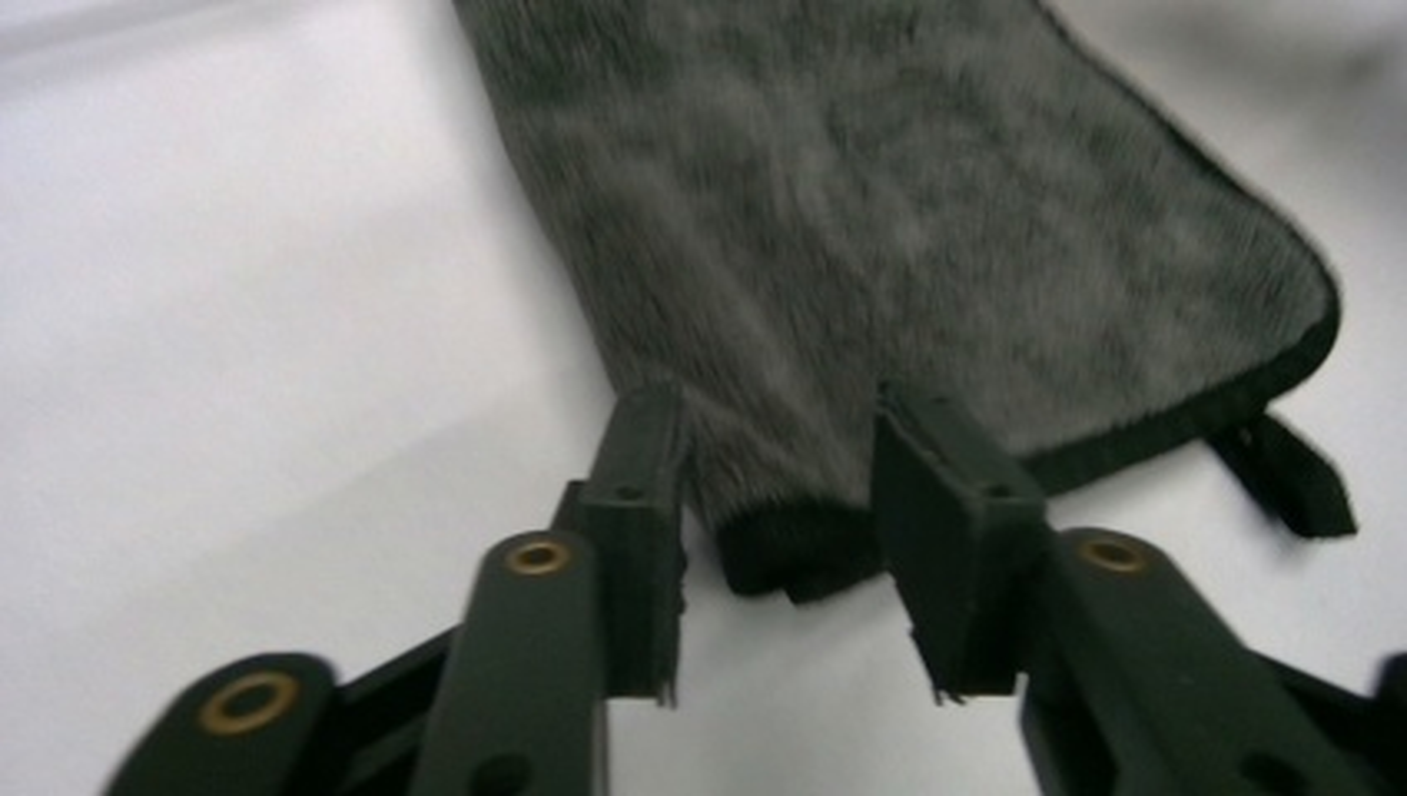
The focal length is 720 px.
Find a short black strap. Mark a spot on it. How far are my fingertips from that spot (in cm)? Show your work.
Where the fingertips would meet: pixel (769, 439), depth ≈ 11.2 cm
Short black strap: pixel (1282, 475), depth ≈ 15.1 cm
Forward = object depth - fingertip depth = 15.1 - 11.2 = 3.9 cm
Right of the fingertips ≈ 11.3 cm
Down from the fingertips ≈ 1.0 cm
Total distance = √(forward² + right² + down²) = √(3.9² + 11.3² + 1.0²) = 12.0 cm
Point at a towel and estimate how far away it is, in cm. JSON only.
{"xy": [897, 217], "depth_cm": 16.2}
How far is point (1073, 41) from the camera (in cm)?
20.6
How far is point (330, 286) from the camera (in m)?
0.138
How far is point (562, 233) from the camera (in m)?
0.143
